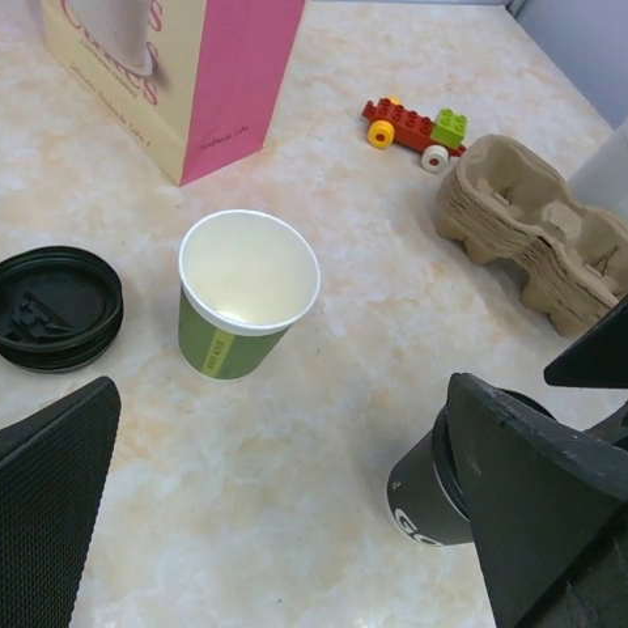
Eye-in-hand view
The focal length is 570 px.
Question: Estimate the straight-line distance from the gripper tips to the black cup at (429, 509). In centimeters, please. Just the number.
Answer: 23.3

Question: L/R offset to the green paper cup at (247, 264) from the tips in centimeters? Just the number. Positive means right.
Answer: -2.4

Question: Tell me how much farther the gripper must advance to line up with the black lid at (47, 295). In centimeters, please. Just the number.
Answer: 17.9

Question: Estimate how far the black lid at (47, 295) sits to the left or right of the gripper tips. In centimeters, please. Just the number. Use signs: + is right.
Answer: -16.2

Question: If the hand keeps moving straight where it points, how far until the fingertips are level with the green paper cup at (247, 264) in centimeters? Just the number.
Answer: 19.6

